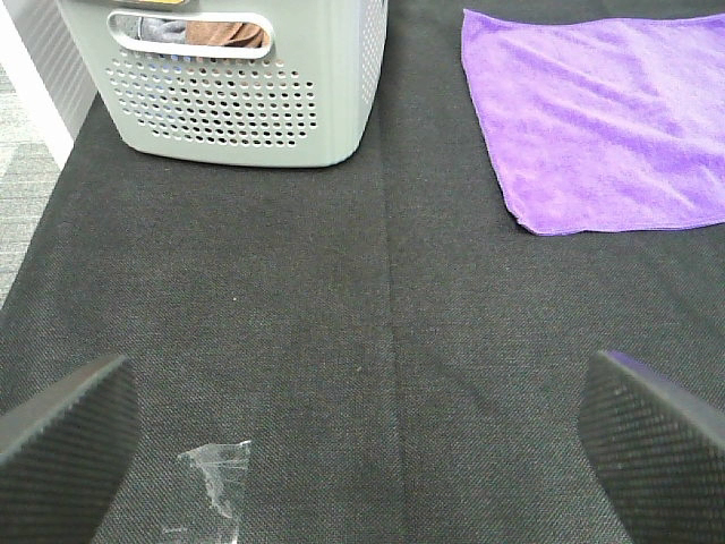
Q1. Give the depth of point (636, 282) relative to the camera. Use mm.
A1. 417

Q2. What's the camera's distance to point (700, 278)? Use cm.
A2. 42.0

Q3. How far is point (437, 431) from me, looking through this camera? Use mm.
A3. 346

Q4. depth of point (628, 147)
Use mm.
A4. 505

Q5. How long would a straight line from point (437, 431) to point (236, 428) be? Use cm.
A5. 12.4

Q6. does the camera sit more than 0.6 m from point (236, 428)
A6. nope

